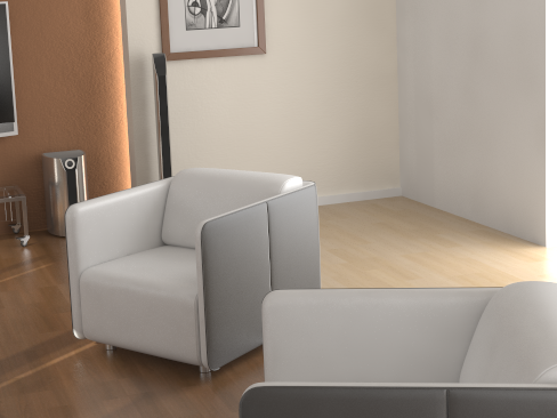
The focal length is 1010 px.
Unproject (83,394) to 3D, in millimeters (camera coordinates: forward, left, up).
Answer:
(4009, 770, -734)

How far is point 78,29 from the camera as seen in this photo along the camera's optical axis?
667 centimetres

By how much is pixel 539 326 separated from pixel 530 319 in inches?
2.4

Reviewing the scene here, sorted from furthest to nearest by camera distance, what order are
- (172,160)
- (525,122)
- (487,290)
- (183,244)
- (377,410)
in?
1. (172,160)
2. (525,122)
3. (183,244)
4. (487,290)
5. (377,410)

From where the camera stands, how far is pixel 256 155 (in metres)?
7.05

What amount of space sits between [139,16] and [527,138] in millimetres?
2556

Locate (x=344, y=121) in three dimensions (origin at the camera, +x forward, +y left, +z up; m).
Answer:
(7.26, -0.46, 0.62)

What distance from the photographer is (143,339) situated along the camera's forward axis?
166 inches

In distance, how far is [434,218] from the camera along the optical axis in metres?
6.78

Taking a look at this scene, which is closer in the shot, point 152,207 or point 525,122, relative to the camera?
point 152,207

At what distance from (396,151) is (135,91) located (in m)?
2.01

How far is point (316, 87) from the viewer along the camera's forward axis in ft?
23.4

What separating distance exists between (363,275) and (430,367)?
8.18 feet

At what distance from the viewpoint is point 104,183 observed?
22.8 feet

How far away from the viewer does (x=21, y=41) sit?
21.5ft

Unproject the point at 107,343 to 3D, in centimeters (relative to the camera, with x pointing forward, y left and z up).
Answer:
(437, 74, -58)

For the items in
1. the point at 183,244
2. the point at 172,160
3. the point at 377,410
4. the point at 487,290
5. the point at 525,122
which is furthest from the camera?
the point at 172,160

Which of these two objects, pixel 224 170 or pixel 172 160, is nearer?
pixel 224 170

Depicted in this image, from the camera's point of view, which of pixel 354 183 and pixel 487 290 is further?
pixel 354 183

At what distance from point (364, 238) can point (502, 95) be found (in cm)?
119

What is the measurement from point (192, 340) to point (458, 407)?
1.92m

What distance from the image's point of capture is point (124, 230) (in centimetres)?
461

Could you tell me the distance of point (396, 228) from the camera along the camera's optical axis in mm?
6535
